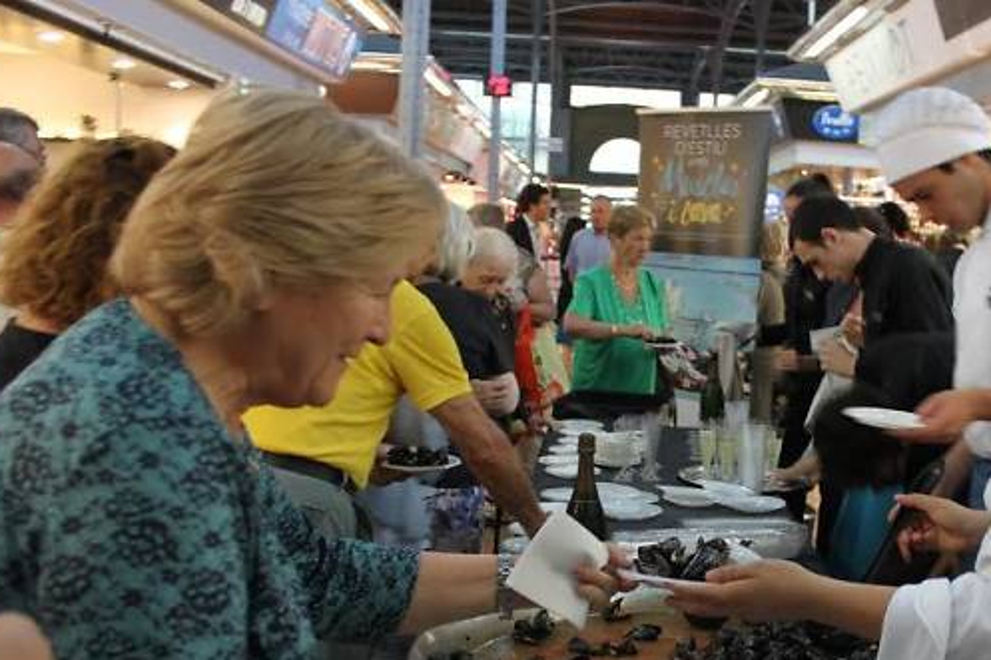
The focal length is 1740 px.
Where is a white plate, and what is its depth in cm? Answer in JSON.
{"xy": [605, 493], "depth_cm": 385.9}
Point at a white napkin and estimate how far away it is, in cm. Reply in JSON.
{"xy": [557, 567], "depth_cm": 235.4}
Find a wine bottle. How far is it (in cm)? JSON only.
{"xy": [587, 493], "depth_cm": 354.7}
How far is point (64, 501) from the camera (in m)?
1.68
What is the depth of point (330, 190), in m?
1.83
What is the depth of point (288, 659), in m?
1.86
